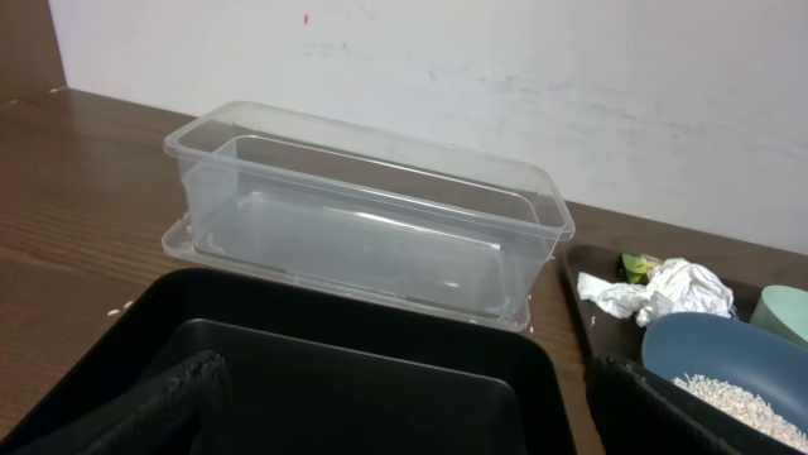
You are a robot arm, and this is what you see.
Getting the TCP in line with the black tray seen at <366, 378> takes 0.03 m left and 0.14 m down.
The Euclidean distance from the gripper fingertips to the mint-green bowl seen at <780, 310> is 0.45 m.
To be level with the black tray seen at <366, 378>, the gripper must still advance 0.14 m.
